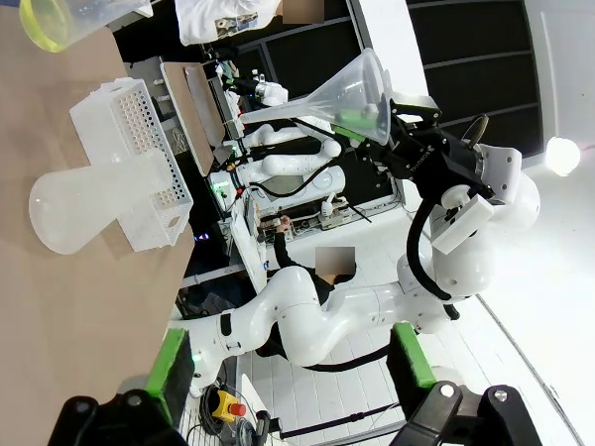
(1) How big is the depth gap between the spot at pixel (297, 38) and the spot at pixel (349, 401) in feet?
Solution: 5.2
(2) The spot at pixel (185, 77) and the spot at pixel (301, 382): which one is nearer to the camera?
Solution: spot at pixel (185, 77)
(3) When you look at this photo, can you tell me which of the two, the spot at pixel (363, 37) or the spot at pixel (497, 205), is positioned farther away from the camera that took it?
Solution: spot at pixel (363, 37)
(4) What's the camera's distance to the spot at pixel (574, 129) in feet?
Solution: 12.0
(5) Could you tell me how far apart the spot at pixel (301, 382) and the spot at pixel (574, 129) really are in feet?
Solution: 15.1
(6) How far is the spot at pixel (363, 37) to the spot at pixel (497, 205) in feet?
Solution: 13.7
